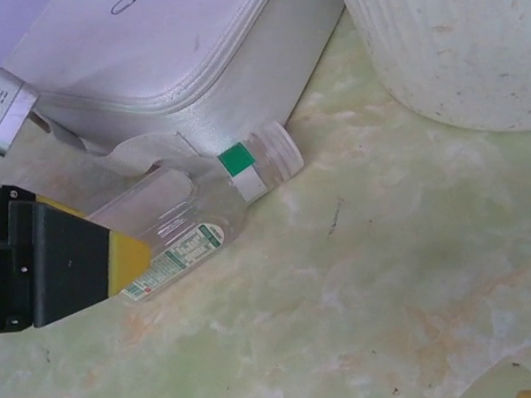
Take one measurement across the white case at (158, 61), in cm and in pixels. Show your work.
Physical size ≈ 27.0 cm
Edges: (7, 61), (316, 61)
Size in the image = 316 - 7 = 309 px
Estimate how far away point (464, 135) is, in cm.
28.4
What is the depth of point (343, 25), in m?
0.374
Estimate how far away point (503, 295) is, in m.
0.234
